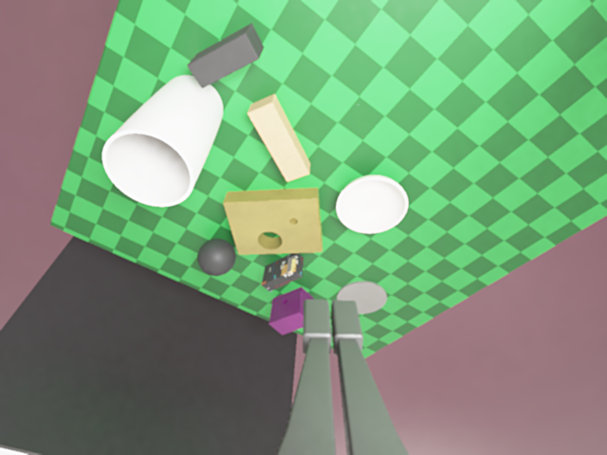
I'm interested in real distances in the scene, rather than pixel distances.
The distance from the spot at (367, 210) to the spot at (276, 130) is 18 centimeters.
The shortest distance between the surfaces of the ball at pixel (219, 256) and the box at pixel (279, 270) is 5 centimeters.
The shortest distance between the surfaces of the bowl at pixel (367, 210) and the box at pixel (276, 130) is 5 centimeters.
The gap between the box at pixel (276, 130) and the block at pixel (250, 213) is 3 centimeters.
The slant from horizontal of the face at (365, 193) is 0°.
